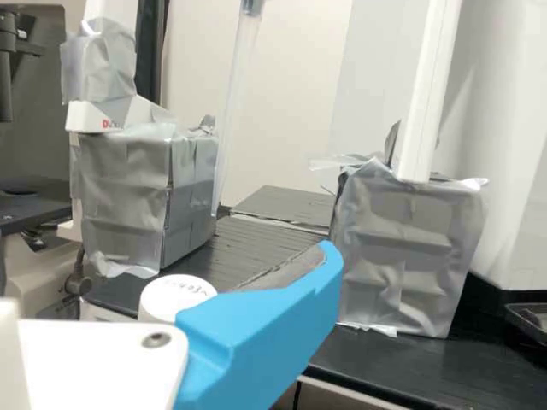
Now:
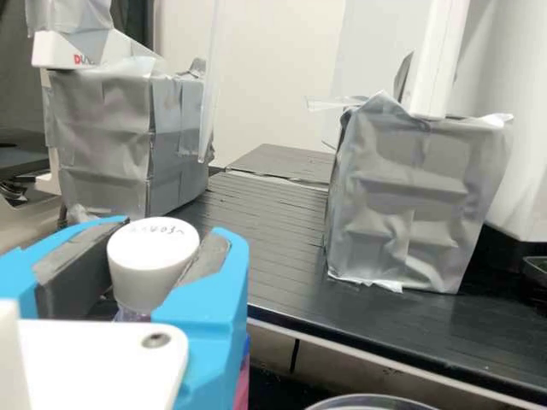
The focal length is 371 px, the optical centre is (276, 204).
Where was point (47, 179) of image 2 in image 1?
[68, 227]
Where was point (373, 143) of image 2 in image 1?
[367, 202]
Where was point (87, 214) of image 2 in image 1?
[106, 261]
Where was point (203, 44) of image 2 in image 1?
[208, 90]
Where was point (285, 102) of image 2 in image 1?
[285, 144]
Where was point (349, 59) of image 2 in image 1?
[345, 115]
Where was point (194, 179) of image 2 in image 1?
[204, 227]
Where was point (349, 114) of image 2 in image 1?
[345, 174]
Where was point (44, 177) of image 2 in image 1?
[65, 224]
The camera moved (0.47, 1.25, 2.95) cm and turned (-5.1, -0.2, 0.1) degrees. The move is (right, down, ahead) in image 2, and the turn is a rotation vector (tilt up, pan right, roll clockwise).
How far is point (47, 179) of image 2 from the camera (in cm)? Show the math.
In image 1: (68, 227)
Lens distortion: small
Without the rotation = (68, 227) rotated by (5.1, 0.2, -0.1) degrees = (70, 194)
Parallax in x = 70 - 47 = 23 px
Pixels from centre = 70 - 276 = -206 px
Depth = (focal length * move right - pixels from centre * move ahead) / parallax = (371 * 0.47 - (-206) * 2.95) / 23 = (174.37 - (-607.7)) / 23 = 782.07 / 23 = 34.0 cm
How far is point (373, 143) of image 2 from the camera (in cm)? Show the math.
In image 1: (367, 202)
Lens distortion: small
Without the rotation = (367, 202) rotated by (5.1, 0.2, -0.1) degrees = (369, 169)
Parallax in y = 169 - 143 = 26 px
Pixels from centre = 169 - 204 = -35 px
Depth = (focal length * move down - pixels from centre * move ahead) / parallax = (371 * 1.25 - (-35) * 2.95) / 26 = (463.75 - (-103.25)) / 26 = 567 / 26 = 21.8 cm
